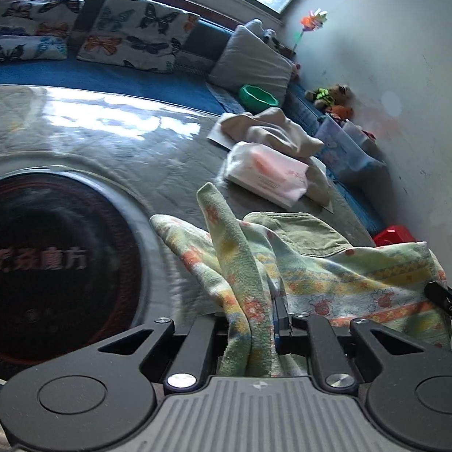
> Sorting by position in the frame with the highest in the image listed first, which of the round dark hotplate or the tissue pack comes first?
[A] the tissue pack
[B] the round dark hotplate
A
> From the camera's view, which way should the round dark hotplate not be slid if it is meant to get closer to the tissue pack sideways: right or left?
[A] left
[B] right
A
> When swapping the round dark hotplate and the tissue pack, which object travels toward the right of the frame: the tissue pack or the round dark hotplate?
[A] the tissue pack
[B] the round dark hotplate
B
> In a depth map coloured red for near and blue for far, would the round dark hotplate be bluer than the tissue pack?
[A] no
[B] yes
A
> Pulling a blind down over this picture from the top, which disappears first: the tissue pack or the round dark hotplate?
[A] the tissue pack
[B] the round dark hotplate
A
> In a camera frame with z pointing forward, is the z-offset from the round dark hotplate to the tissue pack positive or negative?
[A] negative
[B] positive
B
